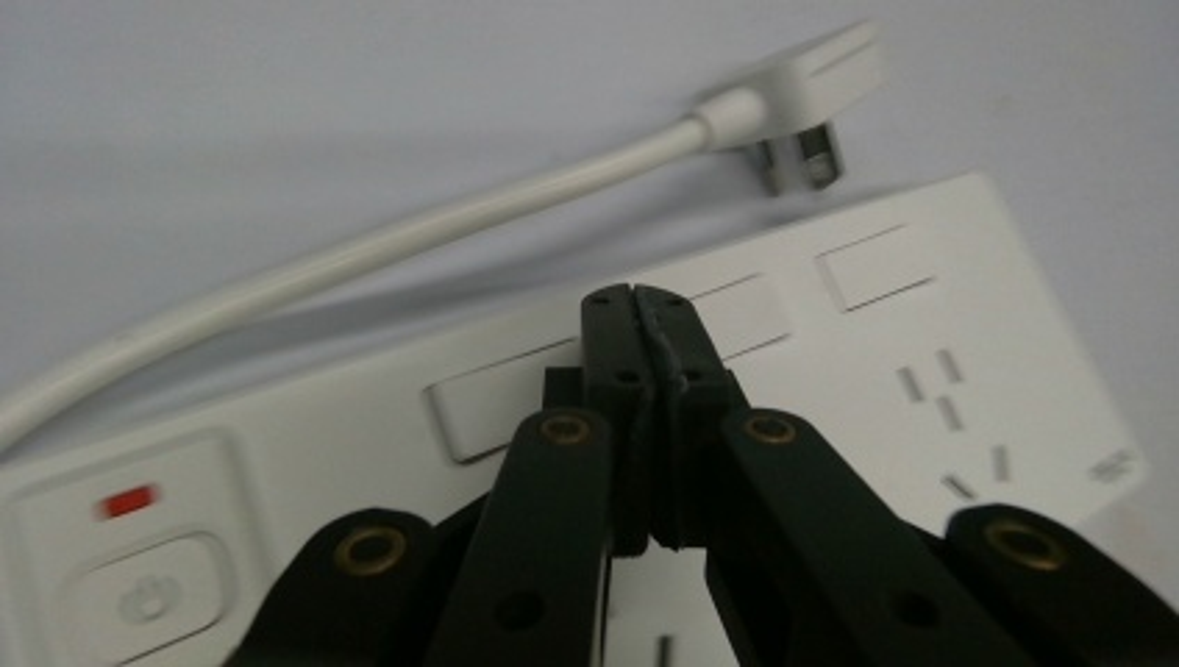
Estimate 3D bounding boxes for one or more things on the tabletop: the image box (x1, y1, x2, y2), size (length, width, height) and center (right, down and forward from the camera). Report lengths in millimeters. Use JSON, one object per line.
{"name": "white power plug", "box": [692, 22, 884, 192], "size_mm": [48, 29, 36], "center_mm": [47, -49, 149]}

